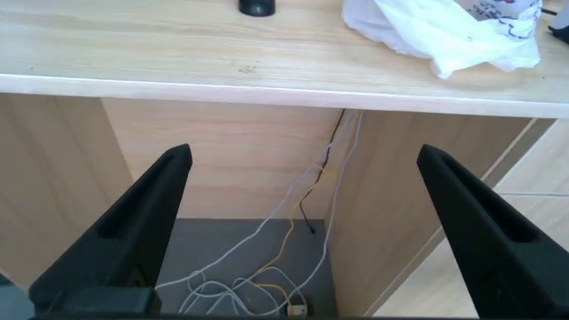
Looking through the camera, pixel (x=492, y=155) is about sixteen inches away.
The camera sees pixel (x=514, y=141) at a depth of fifteen inches.
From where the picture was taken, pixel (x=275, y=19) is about seventeen inches away.
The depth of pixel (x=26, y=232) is twenty-four inches.
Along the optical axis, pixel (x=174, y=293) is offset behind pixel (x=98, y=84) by thirty-four inches.
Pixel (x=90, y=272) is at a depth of three inches.
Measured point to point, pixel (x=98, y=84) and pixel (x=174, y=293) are forty-one inches apart.
